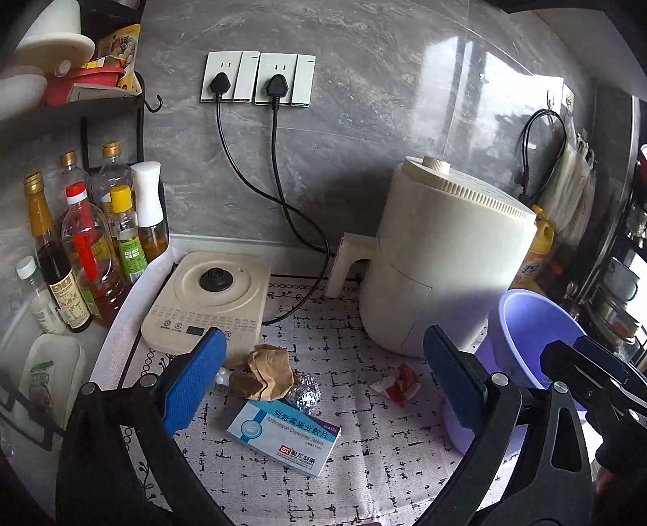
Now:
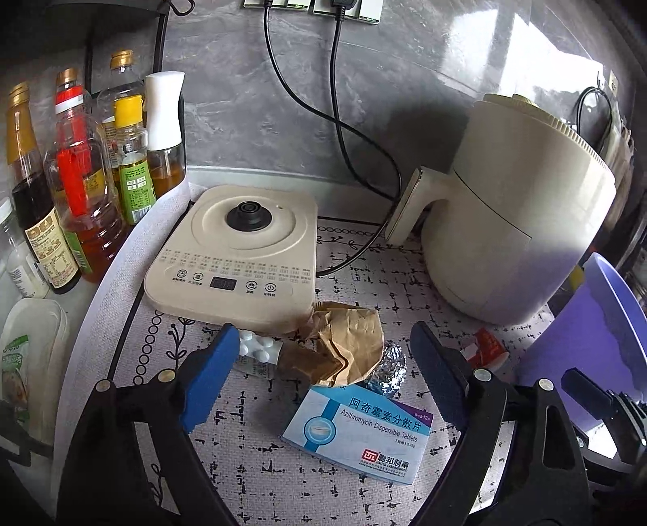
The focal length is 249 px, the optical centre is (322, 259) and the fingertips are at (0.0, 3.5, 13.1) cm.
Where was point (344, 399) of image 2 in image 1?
[269, 410]
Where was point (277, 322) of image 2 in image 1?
[229, 358]
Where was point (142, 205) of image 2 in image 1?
[137, 269]
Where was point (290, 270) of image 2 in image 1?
[242, 321]
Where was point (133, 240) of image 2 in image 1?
[132, 297]
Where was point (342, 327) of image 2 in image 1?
[263, 361]
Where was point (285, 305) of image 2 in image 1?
[236, 347]
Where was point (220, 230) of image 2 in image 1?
[195, 291]
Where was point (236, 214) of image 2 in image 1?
[206, 278]
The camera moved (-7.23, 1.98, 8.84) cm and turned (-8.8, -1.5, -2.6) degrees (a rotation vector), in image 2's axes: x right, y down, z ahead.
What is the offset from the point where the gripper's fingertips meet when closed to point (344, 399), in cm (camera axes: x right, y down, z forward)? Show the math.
In image 1: (269, 410)
Lens distortion: too large to triangulate
Depth ~ 16.3 cm
Right of the camera ~ 1.6 cm
Down from the camera ~ 10.3 cm
From the fingertips = (right, down, depth) - fingertips = (1.6, 10.3, 16.3) - (0.0, 3.5, 13.1) = (1.6, 6.8, 3.2) cm
Between the fingers? no
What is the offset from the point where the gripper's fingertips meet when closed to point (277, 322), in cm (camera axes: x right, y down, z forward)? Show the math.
In image 1: (229, 358)
Lens distortion: too large to triangulate
Depth ~ 19.9 cm
Right of the camera ~ -3.8 cm
Down from the camera ~ 5.2 cm
From the fingertips = (right, down, depth) - fingertips = (-3.8, 5.2, 19.9) - (0.0, 3.5, 13.1) = (-3.8, 1.7, 6.8) cm
Between the fingers? no
